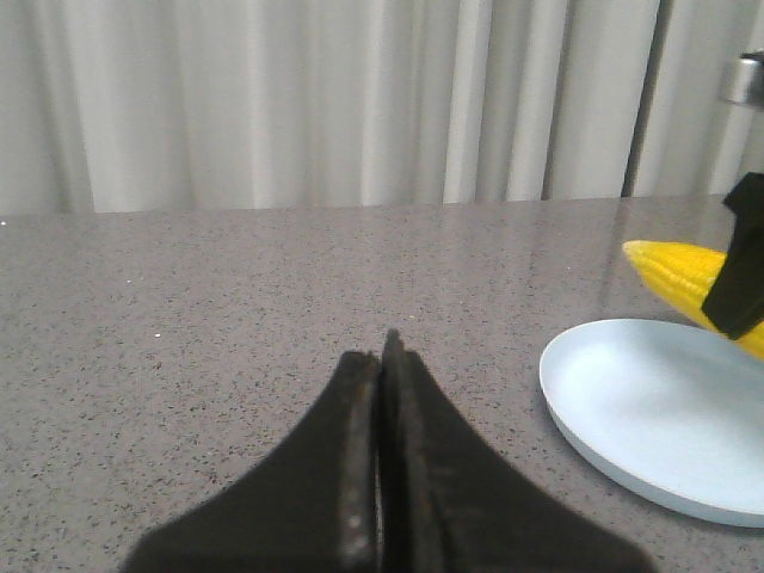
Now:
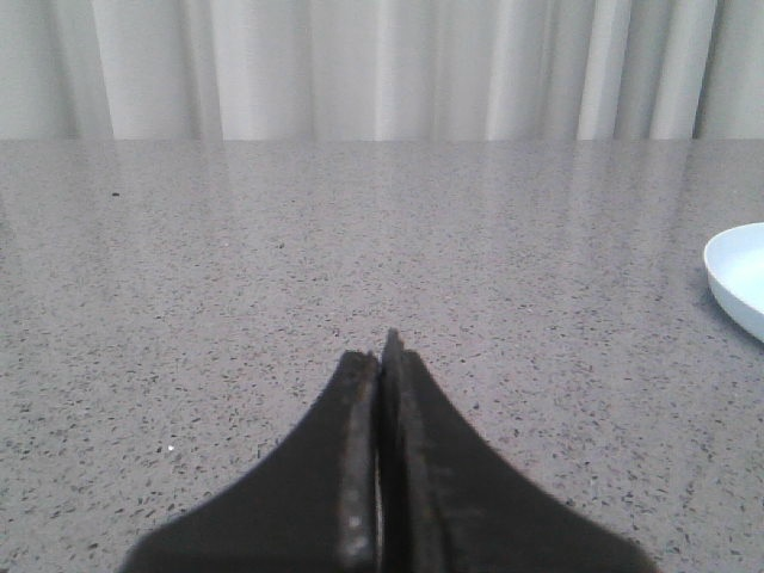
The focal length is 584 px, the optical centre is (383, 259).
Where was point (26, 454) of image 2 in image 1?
out of view
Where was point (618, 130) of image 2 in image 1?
[479, 192]
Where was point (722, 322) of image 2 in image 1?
[545, 430]
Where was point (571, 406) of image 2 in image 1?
hidden
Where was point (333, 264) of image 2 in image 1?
[211, 386]
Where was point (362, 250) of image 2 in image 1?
[239, 364]
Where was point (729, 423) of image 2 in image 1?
hidden
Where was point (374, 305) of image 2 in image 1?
[249, 437]
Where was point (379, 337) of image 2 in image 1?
hidden
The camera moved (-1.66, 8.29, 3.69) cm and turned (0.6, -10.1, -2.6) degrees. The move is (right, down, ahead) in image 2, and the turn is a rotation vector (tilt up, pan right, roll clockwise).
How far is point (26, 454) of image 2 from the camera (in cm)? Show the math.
In image 1: out of view, so can't triangulate
Depth by eye ≈ 21.9 cm
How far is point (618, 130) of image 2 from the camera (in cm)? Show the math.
In image 1: (479, 192)
Lens distortion: small
With the camera's turn undone = (479, 192) rotated by (-0.6, 10.1, 2.6) degrees = (592, 202)
Parallax in y = 202 - 130 = 72 px
Pixels from centre = 202 - 259 = -57 px
Depth = (focal length * move down - pixels from centre * move ahead) / parallax = (584 * 8.29 - (-57) * 3.69) / 72 = (4841.36 - (-210.33)) / 72 = 5051.69 / 72 = 70.2 cm
